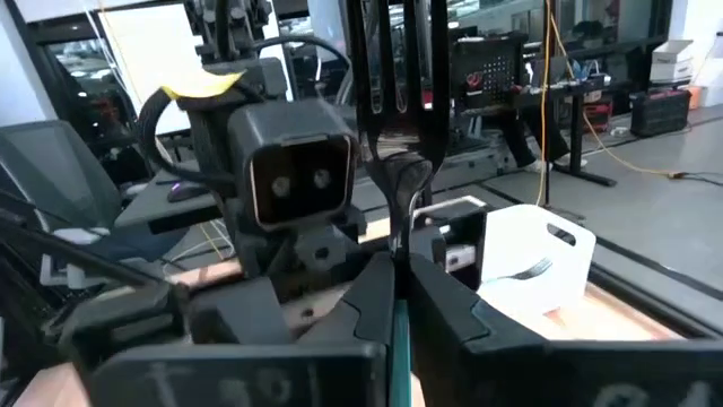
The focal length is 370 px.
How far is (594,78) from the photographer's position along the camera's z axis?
254.7cm

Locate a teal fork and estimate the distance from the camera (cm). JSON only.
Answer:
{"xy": [398, 170], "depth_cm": 10.2}

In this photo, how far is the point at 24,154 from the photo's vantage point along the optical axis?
1652 mm

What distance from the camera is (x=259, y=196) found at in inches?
5.91

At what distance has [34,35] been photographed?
2.755 metres

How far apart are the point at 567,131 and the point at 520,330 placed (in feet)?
12.313

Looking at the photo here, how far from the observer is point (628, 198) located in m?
2.563

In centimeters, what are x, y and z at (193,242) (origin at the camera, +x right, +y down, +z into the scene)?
(-122.1, 27.0, 255.4)

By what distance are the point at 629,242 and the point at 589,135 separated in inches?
75.17

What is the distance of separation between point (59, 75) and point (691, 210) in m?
4.687

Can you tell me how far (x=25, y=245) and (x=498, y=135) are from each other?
3365 mm

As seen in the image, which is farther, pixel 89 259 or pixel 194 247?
pixel 194 247

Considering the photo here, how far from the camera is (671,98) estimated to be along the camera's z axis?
11.677 feet

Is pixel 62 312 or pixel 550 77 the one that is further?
pixel 550 77

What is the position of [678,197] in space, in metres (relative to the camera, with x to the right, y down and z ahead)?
(2.110, -0.045, 2.465)

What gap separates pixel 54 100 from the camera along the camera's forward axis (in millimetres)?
2879

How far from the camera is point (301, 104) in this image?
0.164 metres

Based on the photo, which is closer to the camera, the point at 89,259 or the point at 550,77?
the point at 89,259
